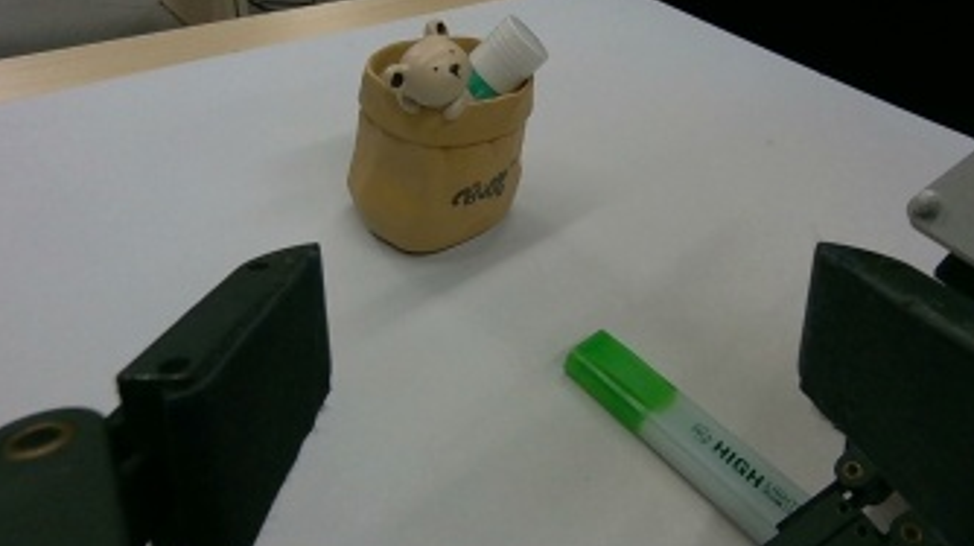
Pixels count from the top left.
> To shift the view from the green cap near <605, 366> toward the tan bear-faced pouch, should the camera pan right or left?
left
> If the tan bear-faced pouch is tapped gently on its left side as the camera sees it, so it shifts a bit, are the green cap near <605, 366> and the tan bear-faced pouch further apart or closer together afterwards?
closer together
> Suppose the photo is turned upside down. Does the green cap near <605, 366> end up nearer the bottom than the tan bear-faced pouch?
no
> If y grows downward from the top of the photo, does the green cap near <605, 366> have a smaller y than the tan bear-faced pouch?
no
